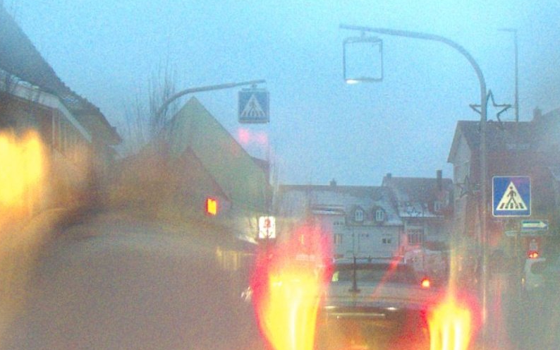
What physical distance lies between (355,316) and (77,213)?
30864mm

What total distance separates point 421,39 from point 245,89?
24.9ft

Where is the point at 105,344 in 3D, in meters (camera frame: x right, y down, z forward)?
(-3.67, 3.39, 24.22)

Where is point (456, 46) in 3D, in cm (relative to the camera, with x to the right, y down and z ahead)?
(345, -238, 2219)

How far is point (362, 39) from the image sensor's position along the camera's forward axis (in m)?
22.5

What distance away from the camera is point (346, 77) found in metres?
22.5

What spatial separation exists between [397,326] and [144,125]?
94.3 ft

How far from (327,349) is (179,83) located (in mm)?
24189

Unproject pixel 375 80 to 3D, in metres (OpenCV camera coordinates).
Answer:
(1.88, -1.75, 22.33)

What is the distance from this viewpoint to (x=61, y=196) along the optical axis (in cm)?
3555

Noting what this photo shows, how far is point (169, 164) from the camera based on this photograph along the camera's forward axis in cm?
3403

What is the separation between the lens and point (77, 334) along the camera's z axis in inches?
1054

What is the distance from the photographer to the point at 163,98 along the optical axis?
95.6 feet

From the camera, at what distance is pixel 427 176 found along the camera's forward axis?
72.7ft

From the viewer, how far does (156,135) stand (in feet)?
95.7

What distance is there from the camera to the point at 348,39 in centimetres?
2254

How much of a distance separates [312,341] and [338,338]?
150 millimetres
